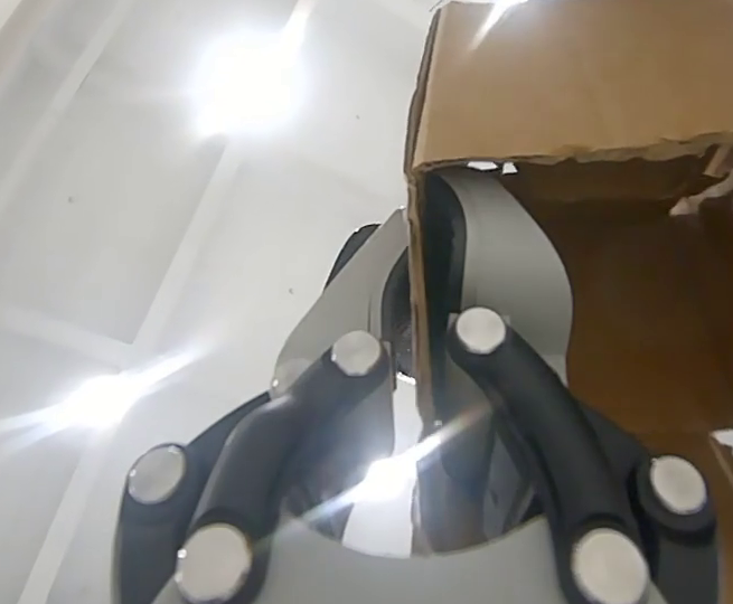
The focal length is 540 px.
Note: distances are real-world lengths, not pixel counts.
Question: Please compute the straight-line distance between pixel (103, 66) and pixel (259, 352). Roughly is fine.
Answer: 2.3 m

Question: Is the camera more than 7 m away from pixel (198, 235)? Write 1 for yes and 0 for no.
Answer: 0

Question: How far is pixel (88, 415) from where the picture was taken? Roughly is fine.
Answer: 3.9 m

Question: For the log: distance between pixel (198, 235) and pixel (595, 271)? Roughly is fine.
Answer: 4.0 m

Question: Camera distance of pixel (298, 1)? Roughly is fine.
Answer: 3.8 m

